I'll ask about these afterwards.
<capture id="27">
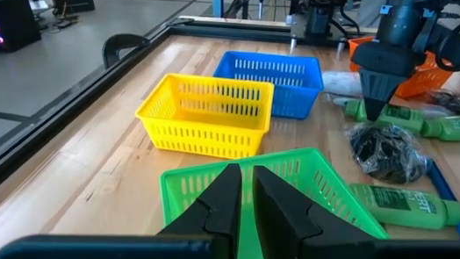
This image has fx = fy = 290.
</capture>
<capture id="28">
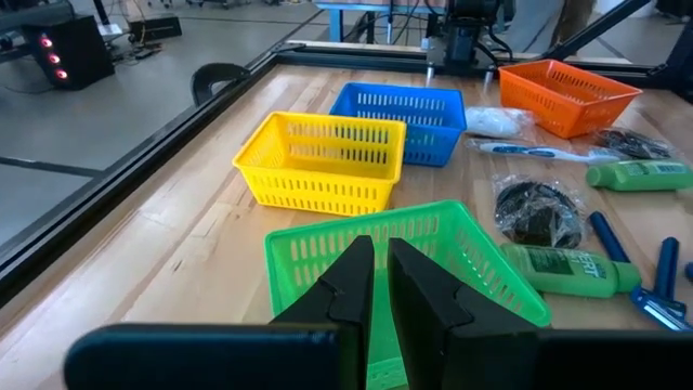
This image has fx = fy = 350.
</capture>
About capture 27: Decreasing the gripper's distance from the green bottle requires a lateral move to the right.
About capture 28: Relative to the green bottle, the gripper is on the left.
